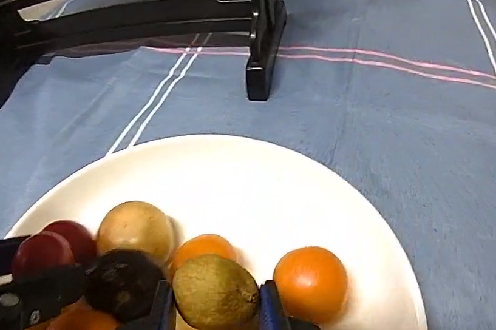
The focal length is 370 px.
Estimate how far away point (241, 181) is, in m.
0.23
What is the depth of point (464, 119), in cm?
22.8
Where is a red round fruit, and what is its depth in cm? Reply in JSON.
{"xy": [40, 252], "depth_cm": 14.9}
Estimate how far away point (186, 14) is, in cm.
33.5
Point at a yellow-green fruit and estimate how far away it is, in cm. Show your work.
Location: (216, 293)
Endpoints: (176, 301), (256, 285)
Span in pixels = √((256 − 176)² + (301 − 285)²) = 82 px
True span ≈ 2.5 cm
Depth = focal length × true span / span in pixels = 370 × 2.5 / 82 = 11.3 cm
